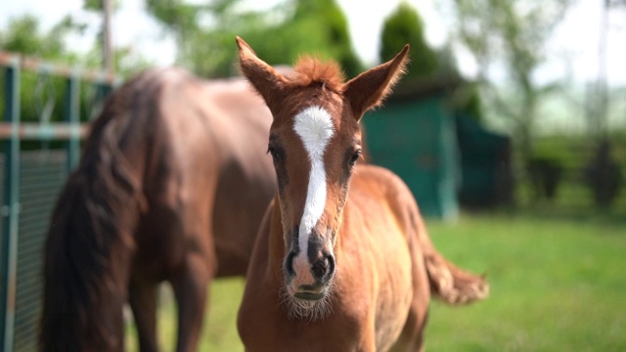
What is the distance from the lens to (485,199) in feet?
70.3

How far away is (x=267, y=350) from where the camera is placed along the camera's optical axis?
350cm

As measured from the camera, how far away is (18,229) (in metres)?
6.23

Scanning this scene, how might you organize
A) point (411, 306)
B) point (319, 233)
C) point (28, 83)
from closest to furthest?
1. point (319, 233)
2. point (411, 306)
3. point (28, 83)

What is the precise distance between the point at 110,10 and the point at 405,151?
12.4 meters

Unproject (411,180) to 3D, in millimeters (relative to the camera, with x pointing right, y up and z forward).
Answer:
(2186, -98, 19547)

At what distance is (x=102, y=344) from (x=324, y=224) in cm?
198

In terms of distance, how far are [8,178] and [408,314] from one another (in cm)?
290

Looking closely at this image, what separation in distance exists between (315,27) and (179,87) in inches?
443

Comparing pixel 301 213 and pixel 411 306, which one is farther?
pixel 411 306

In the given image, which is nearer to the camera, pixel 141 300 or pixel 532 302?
pixel 141 300

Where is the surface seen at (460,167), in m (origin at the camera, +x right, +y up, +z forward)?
(3.65, 0.21, 21.78)

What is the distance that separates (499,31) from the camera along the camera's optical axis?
82.3 feet

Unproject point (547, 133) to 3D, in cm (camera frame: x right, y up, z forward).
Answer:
(691, 126, 2594)

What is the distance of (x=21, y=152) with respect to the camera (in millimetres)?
6969

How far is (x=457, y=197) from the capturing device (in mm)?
21672

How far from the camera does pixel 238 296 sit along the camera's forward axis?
941 centimetres

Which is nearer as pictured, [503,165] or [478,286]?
[478,286]

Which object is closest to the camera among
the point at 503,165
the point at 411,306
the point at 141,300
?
the point at 411,306

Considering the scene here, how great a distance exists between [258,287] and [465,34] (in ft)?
73.8

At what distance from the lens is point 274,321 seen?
353cm

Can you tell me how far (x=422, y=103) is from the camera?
1958 cm

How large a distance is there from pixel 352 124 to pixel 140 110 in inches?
99.9
